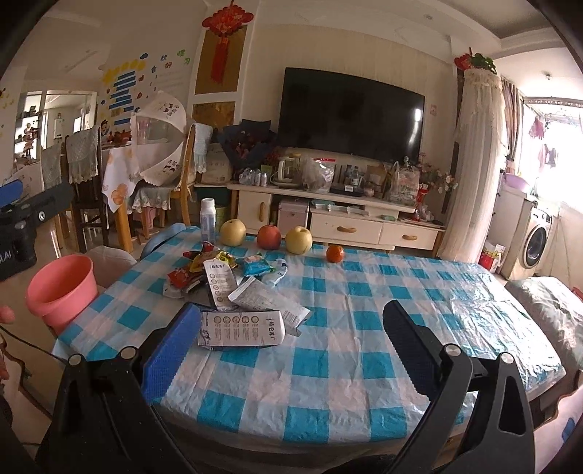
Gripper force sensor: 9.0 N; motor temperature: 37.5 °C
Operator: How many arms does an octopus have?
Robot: Eight arms
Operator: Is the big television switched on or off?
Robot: The television appears to be off, with a dark screen.
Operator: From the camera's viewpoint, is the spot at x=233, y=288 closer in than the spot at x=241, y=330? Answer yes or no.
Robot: No.
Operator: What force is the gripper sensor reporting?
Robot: The gripper force sensor reports 9.0 N.
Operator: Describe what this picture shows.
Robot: A black gripper reaches over a table with a blue and white checked cloth holding fruit, packages and a bottle, in a home with a large television on the far wall.
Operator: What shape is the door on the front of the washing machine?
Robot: Round
